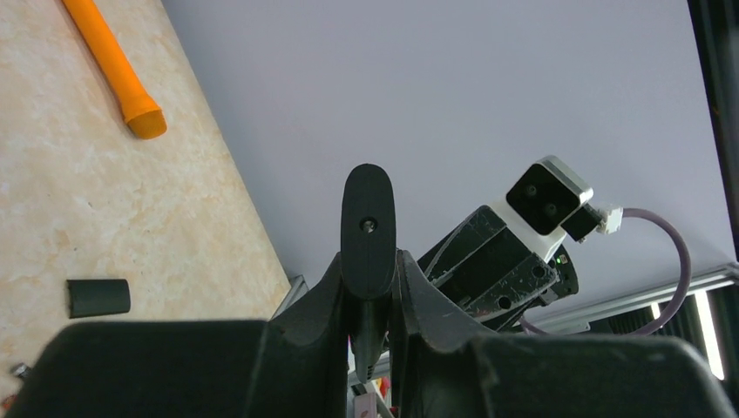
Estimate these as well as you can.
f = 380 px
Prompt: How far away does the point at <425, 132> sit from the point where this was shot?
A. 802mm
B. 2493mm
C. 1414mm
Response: A

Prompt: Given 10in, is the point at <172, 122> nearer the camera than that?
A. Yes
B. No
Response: B

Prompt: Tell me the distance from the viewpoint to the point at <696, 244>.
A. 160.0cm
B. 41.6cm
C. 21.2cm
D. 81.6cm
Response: D

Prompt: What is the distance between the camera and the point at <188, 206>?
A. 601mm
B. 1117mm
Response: A

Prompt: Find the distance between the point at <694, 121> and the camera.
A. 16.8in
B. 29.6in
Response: B

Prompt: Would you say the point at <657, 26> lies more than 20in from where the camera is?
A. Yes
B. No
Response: A

